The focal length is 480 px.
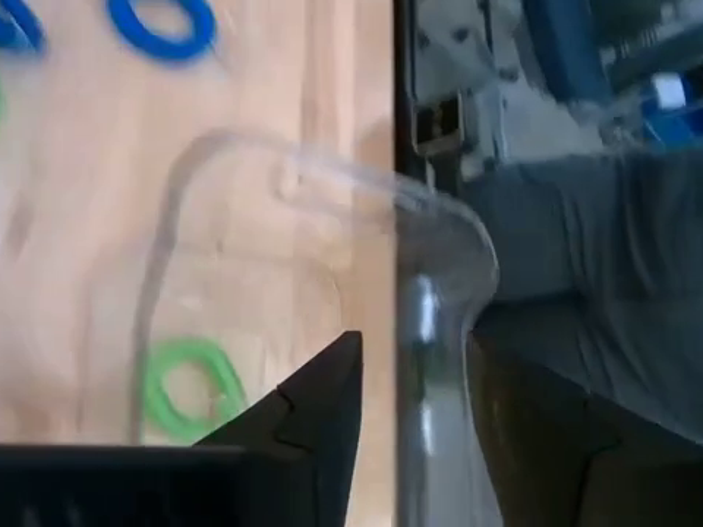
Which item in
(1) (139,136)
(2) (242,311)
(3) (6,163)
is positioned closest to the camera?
(3) (6,163)

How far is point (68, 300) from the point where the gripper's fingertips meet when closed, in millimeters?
161

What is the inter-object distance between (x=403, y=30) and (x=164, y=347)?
348mm

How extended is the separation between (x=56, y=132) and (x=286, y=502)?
220 mm

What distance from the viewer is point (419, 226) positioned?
38.3cm

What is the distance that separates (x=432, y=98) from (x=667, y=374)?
1.451 feet

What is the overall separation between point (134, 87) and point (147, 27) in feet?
0.12

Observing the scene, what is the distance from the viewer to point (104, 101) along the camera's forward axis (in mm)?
228

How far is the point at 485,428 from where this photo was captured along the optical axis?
0.292 ft

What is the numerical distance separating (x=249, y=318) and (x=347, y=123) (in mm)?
170

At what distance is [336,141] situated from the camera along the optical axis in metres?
0.34

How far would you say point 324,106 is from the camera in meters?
0.34

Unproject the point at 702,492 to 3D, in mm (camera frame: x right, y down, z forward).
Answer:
(30, 19, 39)

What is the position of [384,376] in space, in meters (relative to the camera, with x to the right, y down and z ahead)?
(0.023, 0.079, 0.329)

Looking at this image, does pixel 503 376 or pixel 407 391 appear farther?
pixel 407 391

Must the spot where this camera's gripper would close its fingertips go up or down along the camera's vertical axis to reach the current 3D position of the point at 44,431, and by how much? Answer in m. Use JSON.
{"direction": "down", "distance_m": 0.046}

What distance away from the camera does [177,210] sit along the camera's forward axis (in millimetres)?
244

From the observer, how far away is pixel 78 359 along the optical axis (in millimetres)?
200

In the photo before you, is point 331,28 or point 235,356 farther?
point 331,28

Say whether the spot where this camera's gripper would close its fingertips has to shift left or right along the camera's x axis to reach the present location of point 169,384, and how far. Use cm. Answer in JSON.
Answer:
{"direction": "left", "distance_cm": 9.8}

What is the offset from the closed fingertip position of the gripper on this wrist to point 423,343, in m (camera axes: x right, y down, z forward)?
(0.044, 0.041, 0.255)

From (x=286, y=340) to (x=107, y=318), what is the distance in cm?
9.8

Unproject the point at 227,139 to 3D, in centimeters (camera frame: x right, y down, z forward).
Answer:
(-7.1, -7.1, 27.3)

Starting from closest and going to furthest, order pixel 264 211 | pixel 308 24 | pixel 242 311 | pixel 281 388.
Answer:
pixel 281 388 < pixel 242 311 < pixel 264 211 < pixel 308 24

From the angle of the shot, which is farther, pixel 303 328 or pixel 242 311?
pixel 303 328

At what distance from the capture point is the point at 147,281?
0.23m

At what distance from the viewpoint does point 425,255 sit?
383mm
